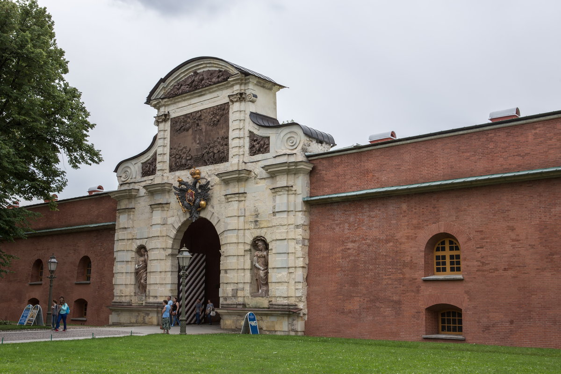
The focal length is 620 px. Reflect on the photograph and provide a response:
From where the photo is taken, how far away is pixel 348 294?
2112 centimetres

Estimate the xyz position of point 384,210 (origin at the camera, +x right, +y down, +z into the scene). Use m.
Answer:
(3.46, 0.77, 20.81)

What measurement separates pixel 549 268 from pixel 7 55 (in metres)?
20.2

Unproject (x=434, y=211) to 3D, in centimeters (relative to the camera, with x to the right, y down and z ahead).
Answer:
(487, 78, 1969)

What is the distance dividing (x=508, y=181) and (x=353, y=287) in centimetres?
621

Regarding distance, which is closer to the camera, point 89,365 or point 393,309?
point 89,365

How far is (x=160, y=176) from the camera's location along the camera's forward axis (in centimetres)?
2750

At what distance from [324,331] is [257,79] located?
1037 centimetres

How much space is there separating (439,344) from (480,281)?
7.27ft

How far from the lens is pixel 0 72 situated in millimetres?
24266

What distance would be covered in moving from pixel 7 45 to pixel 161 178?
26.7 feet

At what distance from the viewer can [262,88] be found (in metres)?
25.8

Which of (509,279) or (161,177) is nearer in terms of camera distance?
(509,279)

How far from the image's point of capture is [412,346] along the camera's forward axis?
1773 cm

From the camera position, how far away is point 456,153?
64.4ft

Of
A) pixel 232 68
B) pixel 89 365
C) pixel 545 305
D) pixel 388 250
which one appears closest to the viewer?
pixel 89 365

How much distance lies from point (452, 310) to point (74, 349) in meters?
11.1

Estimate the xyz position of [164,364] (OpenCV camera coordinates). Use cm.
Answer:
(-252, 387, 1359)

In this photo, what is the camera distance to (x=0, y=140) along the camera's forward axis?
22.9m

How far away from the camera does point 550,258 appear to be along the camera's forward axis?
17.1 metres

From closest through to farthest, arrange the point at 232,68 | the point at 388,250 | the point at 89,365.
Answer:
the point at 89,365
the point at 388,250
the point at 232,68

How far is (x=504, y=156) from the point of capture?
18.6 meters

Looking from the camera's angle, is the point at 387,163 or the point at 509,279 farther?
the point at 387,163
